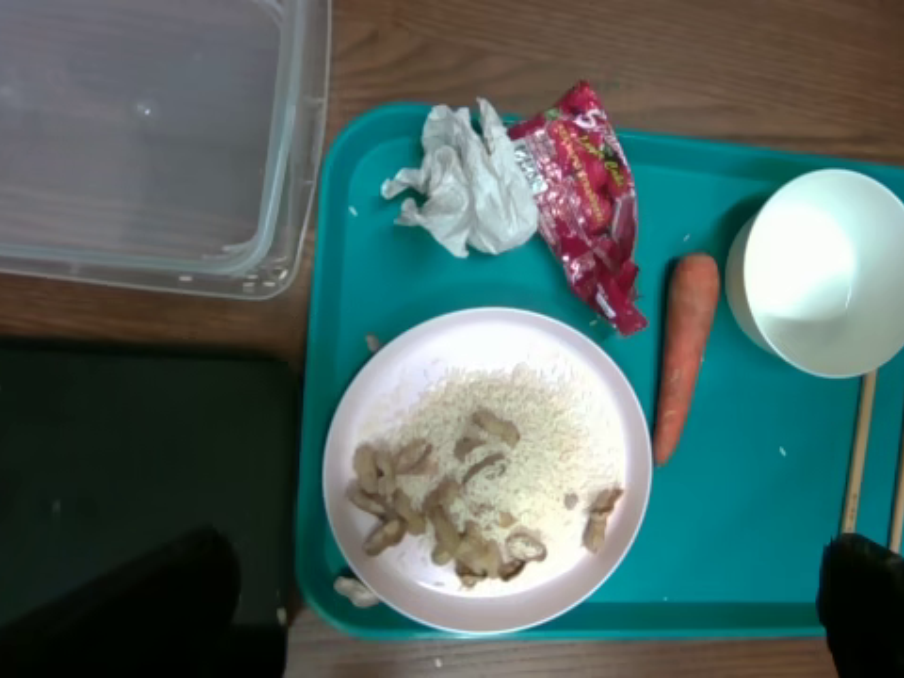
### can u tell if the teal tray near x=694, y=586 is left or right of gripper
Hmm, right.

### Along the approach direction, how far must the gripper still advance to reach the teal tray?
21.0 cm.

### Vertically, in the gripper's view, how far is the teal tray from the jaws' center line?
Offset is 23.9 cm down.

